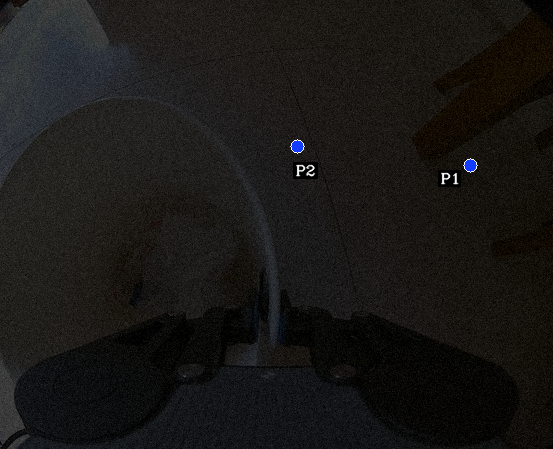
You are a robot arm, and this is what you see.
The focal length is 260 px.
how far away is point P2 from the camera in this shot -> ~37.7 cm
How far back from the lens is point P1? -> ~40.8 cm
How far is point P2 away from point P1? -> ~36.9 cm
